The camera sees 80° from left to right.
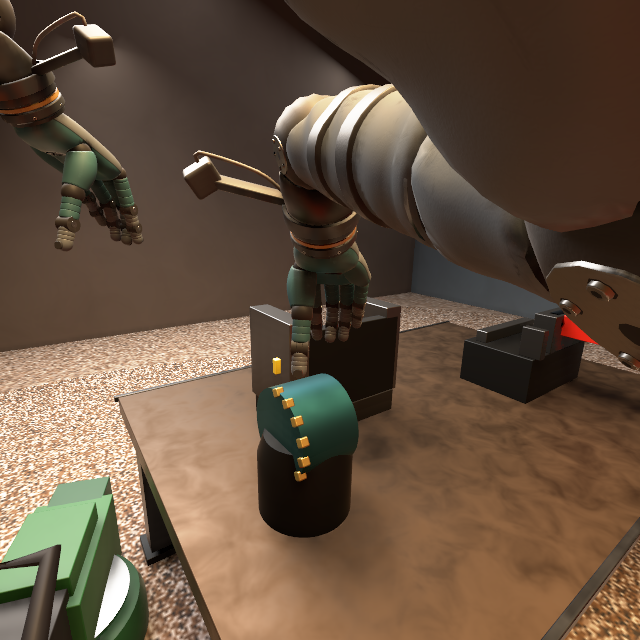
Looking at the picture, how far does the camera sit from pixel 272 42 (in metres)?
2.86

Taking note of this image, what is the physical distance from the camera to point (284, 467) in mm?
498

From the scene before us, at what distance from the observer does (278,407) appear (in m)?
0.51

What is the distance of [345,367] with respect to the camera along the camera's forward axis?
75.1 cm

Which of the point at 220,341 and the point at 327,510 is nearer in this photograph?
the point at 327,510

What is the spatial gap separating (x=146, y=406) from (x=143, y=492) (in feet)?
0.76

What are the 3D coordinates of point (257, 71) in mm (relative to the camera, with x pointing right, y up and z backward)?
(-466, 1854, -2845)

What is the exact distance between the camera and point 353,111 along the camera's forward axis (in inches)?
6.66

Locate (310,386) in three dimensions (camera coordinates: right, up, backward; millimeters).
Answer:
(-13, -92, -525)

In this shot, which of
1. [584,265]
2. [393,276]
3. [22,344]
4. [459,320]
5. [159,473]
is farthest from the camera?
[393,276]

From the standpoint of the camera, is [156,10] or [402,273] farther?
[402,273]

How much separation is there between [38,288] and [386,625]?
2732 millimetres

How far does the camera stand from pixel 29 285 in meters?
2.34

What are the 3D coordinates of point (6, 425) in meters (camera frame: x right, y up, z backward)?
(-1.270, -0.427, -1.544)

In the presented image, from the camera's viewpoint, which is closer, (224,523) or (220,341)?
(224,523)

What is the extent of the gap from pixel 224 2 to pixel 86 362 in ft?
8.38

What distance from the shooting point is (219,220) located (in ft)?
9.62

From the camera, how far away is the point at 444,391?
0.96 metres

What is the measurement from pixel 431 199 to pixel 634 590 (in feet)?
4.12

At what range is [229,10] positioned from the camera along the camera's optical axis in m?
2.64

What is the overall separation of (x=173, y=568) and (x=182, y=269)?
226.0 centimetres

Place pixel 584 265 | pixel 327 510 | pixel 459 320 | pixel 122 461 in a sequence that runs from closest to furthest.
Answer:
1. pixel 584 265
2. pixel 327 510
3. pixel 122 461
4. pixel 459 320

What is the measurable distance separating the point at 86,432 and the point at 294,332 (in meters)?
1.51
